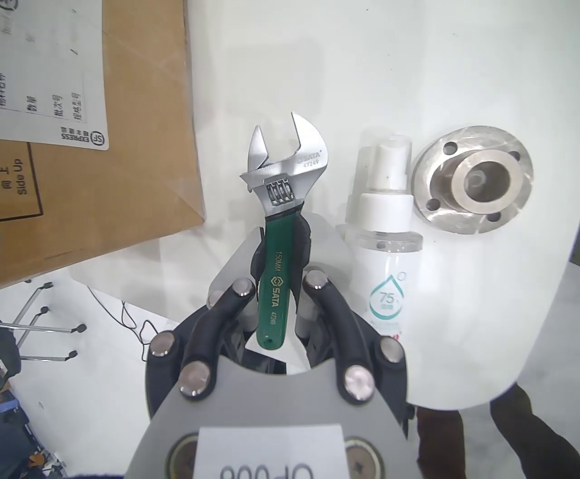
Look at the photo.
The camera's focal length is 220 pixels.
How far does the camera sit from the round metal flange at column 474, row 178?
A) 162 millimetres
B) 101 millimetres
B) 101 millimetres
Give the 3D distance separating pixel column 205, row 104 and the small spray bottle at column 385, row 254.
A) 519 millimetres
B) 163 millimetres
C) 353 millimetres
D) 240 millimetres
B) 163 millimetres
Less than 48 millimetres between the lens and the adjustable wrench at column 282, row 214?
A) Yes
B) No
B) No
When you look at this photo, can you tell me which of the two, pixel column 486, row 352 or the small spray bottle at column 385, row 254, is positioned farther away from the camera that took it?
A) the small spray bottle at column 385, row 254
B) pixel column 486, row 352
B) pixel column 486, row 352
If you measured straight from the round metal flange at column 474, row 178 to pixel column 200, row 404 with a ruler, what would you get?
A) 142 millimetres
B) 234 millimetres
A) 142 millimetres
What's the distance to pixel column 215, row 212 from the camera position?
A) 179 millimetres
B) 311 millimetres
A) 179 millimetres
